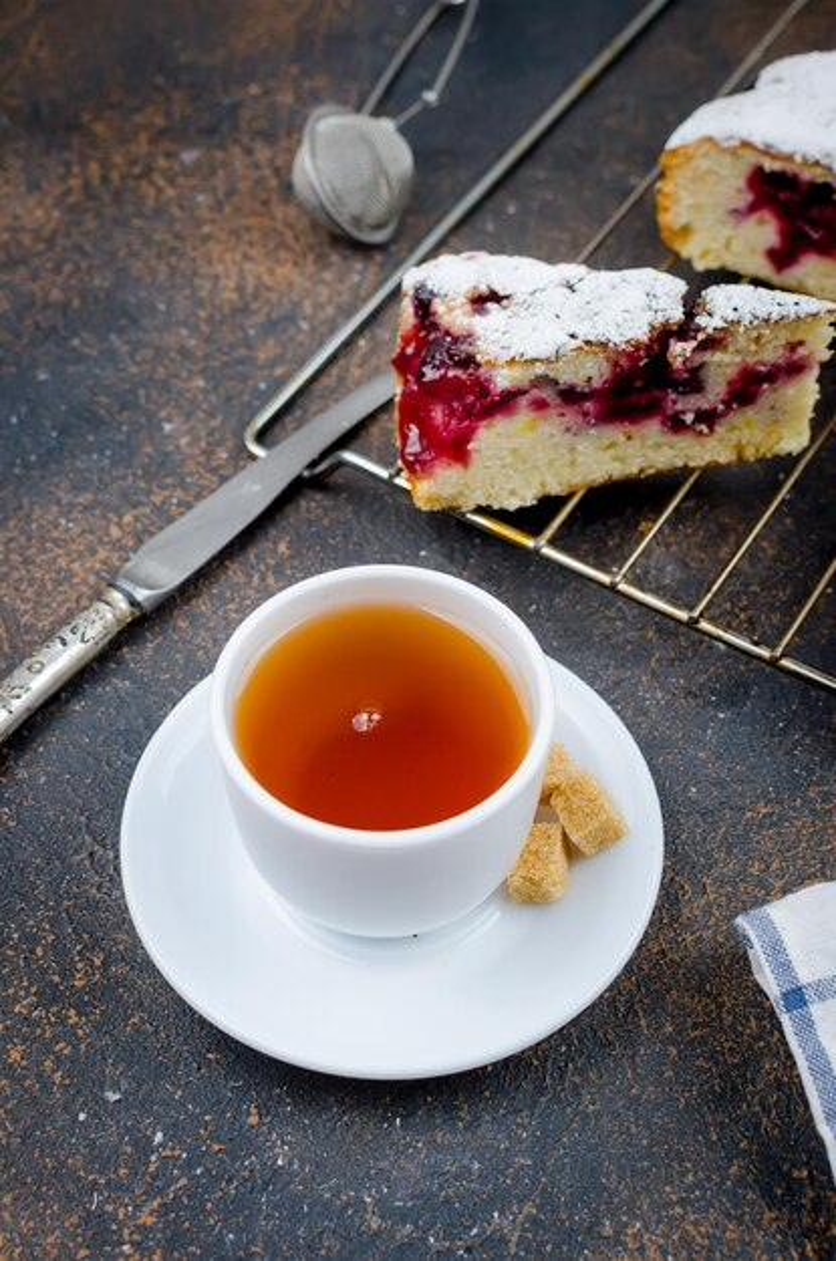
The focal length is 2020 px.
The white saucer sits 52 centimeters from the camera.
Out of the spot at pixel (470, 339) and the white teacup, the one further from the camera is the spot at pixel (470, 339).
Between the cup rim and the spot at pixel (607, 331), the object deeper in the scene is the spot at pixel (607, 331).
